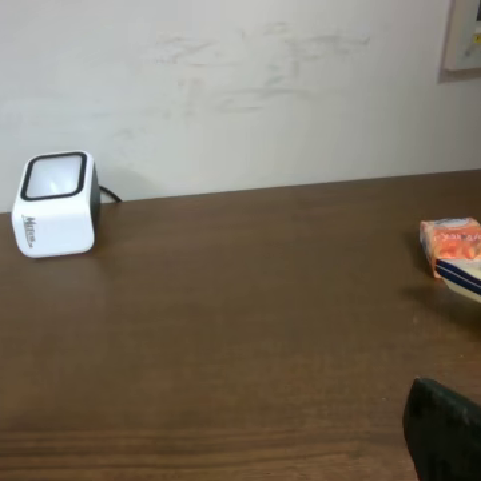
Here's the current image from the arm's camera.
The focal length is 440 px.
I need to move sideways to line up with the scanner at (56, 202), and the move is 6.3 in to the left.
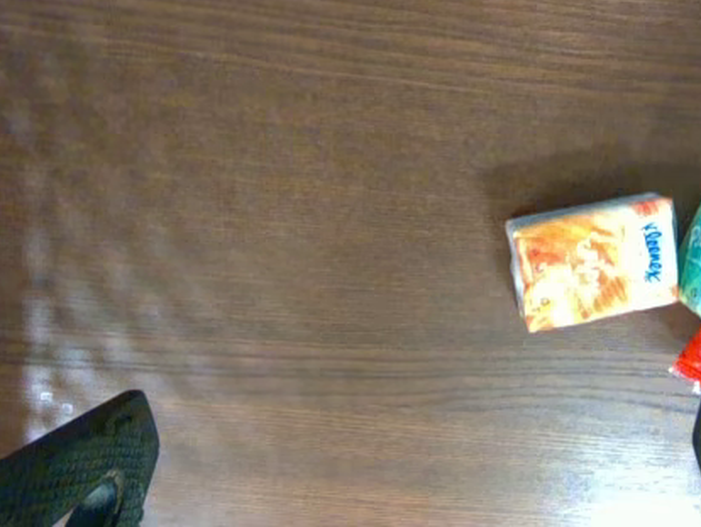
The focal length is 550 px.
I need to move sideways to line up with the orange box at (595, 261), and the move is 3.1 in to the right.
